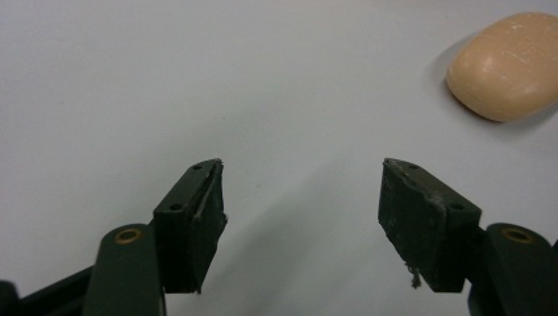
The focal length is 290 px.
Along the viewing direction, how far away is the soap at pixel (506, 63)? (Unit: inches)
6.4 inches.
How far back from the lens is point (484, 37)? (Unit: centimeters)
17.3 centimeters.
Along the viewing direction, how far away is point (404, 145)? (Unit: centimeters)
16.5 centimeters.
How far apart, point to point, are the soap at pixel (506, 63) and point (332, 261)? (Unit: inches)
5.9 inches.
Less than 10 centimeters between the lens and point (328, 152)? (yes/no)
No.
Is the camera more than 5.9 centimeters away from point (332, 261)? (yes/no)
Yes.
